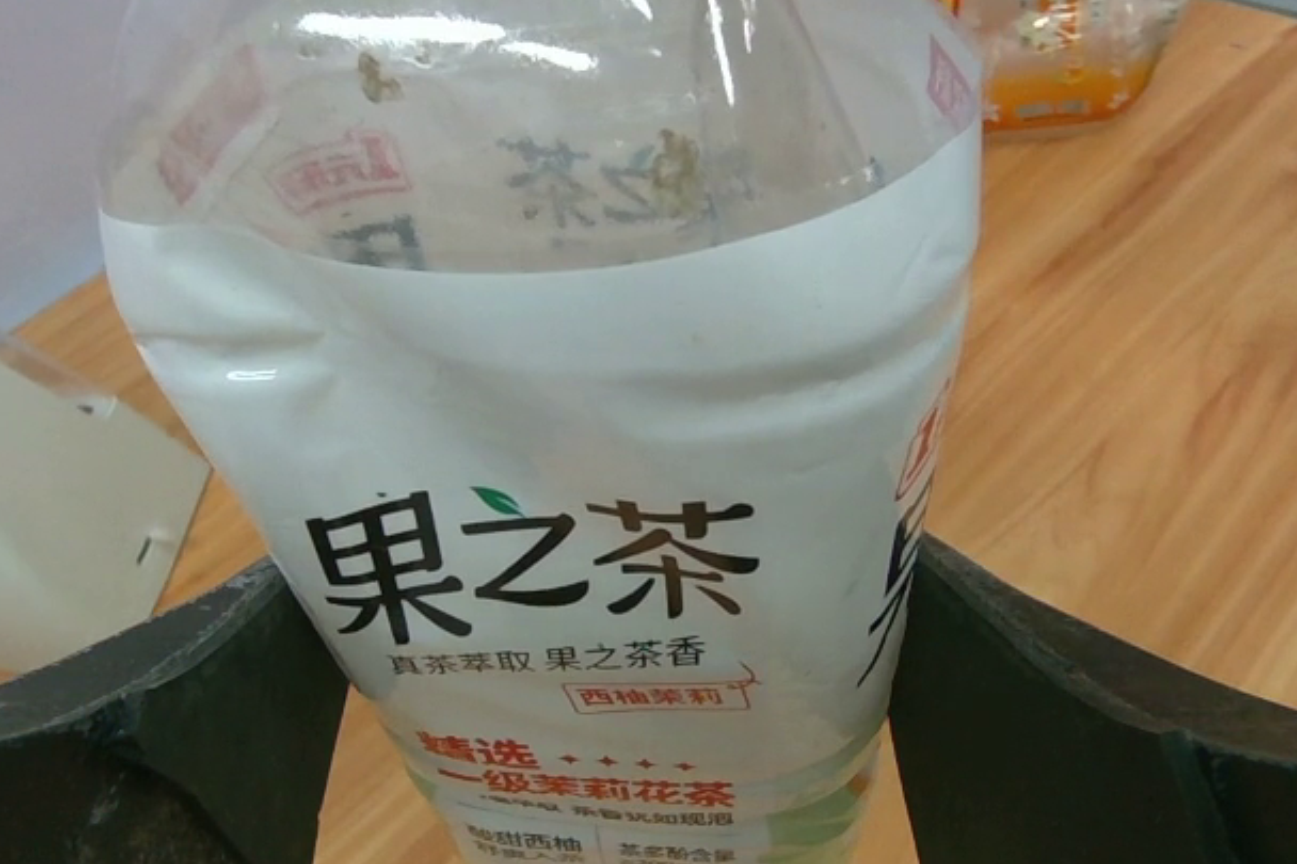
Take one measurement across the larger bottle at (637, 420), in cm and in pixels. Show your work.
Physical span: about 7.2 cm
Opposite edges: (184, 420), (941, 420)
Span in the image = 941 - 184 = 757 px
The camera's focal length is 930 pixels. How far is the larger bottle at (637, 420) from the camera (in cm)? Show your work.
Depth = focal length * physical span / span in the image = 930 * 7.2 / 757 = 8.8 cm
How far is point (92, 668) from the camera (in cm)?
8.5
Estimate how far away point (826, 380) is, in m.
0.076
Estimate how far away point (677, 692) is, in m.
0.105
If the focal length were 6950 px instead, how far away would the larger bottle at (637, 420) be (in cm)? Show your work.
Depth = focal length * physical span / span in the image = 6950 * 7.2 / 757 = 66.1 cm
